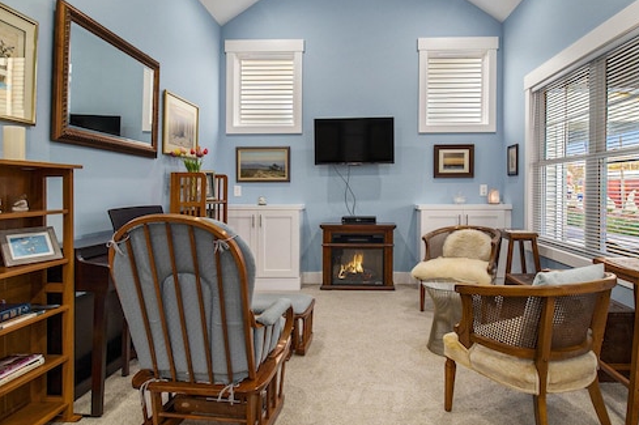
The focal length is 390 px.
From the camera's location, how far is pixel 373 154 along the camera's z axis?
15.8 feet

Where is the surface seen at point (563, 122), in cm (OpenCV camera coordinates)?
(225, -83, 342)

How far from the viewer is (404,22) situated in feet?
15.9

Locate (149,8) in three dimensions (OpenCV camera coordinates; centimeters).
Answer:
(-143, -174, 345)

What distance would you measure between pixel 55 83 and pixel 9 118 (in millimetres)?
421

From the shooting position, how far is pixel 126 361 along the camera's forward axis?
8.61ft

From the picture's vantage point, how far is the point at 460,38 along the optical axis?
475cm

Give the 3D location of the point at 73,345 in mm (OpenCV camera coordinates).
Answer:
(-1265, 689, 2194)

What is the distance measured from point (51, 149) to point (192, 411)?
5.58ft

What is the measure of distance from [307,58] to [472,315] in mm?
4125

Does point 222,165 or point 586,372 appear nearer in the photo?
point 586,372

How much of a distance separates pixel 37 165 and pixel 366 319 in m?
2.69

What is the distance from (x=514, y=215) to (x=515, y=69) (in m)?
1.68

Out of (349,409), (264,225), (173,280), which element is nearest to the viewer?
(173,280)

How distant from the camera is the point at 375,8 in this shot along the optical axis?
4.89 metres

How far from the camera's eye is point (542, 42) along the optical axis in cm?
363

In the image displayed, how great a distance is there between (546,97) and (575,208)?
4.11ft

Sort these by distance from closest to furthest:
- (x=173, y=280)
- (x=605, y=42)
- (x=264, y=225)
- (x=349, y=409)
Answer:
(x=173, y=280), (x=349, y=409), (x=605, y=42), (x=264, y=225)

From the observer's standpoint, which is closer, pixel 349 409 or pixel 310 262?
pixel 349 409

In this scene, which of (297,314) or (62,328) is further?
(297,314)

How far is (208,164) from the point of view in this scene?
497cm

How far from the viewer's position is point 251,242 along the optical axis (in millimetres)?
4749

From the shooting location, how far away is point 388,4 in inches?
192
